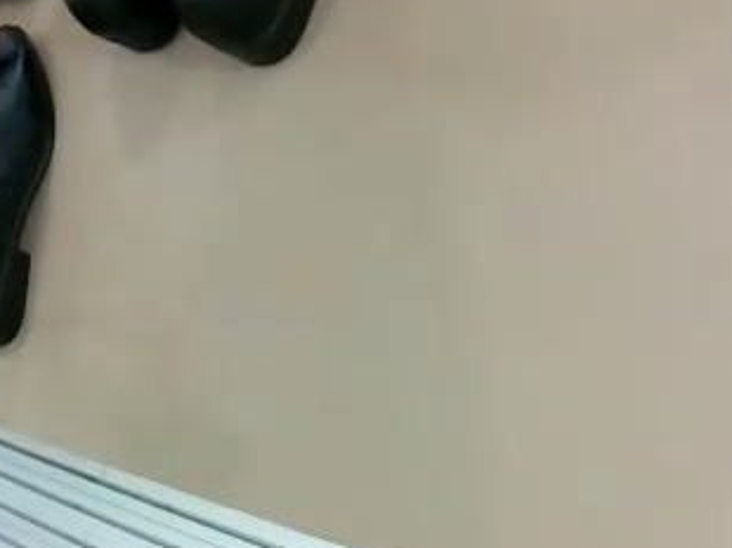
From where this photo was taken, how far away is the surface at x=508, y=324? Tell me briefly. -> Estimated at 44.9 cm.
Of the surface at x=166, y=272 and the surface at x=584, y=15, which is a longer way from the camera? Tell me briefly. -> The surface at x=166, y=272 sits farther back.
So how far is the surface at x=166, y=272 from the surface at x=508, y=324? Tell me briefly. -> Approximately 23.5 cm.
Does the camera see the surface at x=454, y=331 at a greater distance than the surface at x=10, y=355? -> No
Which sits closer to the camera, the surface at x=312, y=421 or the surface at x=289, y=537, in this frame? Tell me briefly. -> It's the surface at x=312, y=421.
